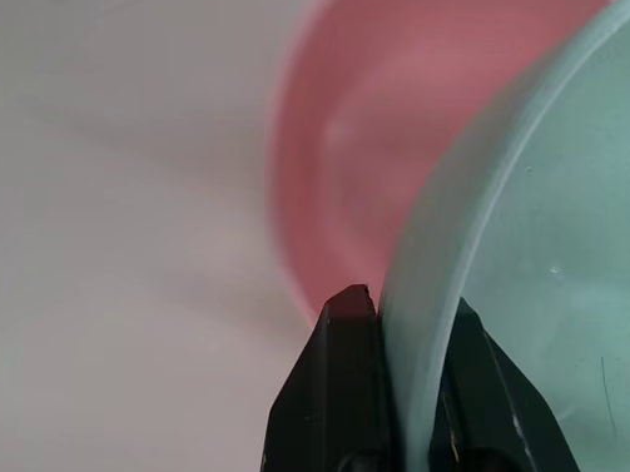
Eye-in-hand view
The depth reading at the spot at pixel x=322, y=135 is 16.7 cm.
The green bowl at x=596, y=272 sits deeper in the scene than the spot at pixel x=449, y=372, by 5.9 cm.
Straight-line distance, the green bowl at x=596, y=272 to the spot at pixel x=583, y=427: 4.1 cm.
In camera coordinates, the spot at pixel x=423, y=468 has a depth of 6.0 cm.
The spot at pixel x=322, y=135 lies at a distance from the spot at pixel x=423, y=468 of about 12.5 cm.
